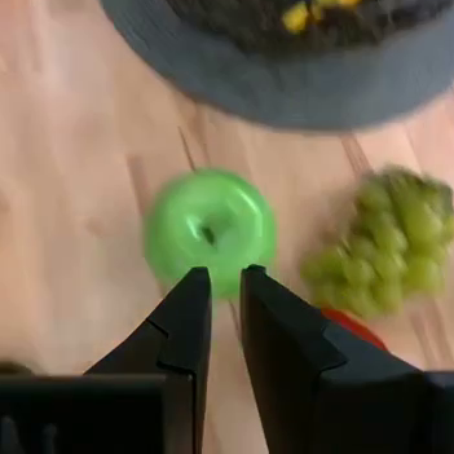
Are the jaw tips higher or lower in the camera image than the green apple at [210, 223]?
Lower.

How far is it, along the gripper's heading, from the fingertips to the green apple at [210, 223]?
4.9 in.

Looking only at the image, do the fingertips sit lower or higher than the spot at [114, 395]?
Higher.

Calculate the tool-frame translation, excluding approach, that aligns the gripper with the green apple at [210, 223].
Left 0.1 in, then down 1.2 in.

